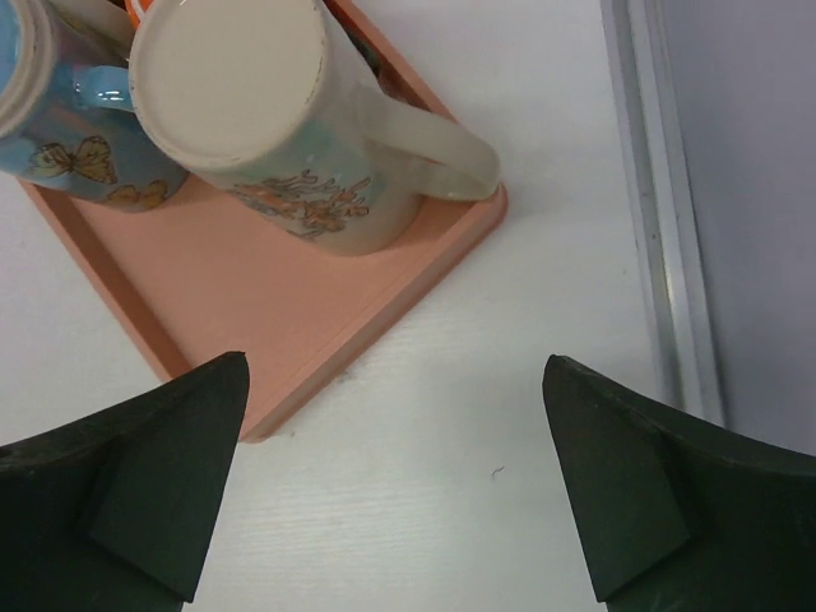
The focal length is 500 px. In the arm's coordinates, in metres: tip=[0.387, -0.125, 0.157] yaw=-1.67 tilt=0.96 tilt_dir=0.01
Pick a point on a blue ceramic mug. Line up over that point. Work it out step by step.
Blue ceramic mug: at (64, 143)
Spot straight below the gripper: (440, 357)
Gap right in the image: about -0.170 m
Gap up in the image: about 0.103 m
Image right, in the arm's axes = (cos(yaw), sin(yaw)) = (cos(-1.67), sin(-1.67)) = (-0.099, -0.995)
Image up, in the arm's axes = (-sin(yaw), cos(yaw)) = (0.995, -0.099)
Move = gap right * image right + gap up * image up = -0.170 * (-0.099, -0.995) + 0.103 * (0.995, -0.099) = (0.119, 0.159) m
New position = tip + move = (0.387, -0.125) + (0.119, 0.159) = (0.506, 0.034) m
Distance to move = sqrt(0.119^2 + 0.159^2) = 0.199 m
Lined up to begin with (within 0.02 m)? 0.199 >= 0.02, so no
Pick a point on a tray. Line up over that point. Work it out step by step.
Tray: at (196, 274)
Spot straight below the gripper: (440, 357)
Gap right in the image: about -0.153 m
Gap up in the image: about 0.052 m
Image right, in the arm's axes = (cos(yaw), sin(yaw)) = (cos(-1.67), sin(-1.67)) = (-0.099, -0.995)
Image up, in the arm's axes = (-sin(yaw), cos(yaw)) = (0.995, -0.099)
Move = gap right * image right + gap up * image up = -0.153 * (-0.099, -0.995) + 0.052 * (0.995, -0.099) = (0.067, 0.147) m
New position = tip + move = (0.387, -0.125) + (0.067, 0.147) = (0.454, 0.022) m
Distance to move = sqrt(0.067^2 + 0.147^2) = 0.162 m
Lined up to begin with (within 0.02 m)? 0.162 >= 0.02, so no
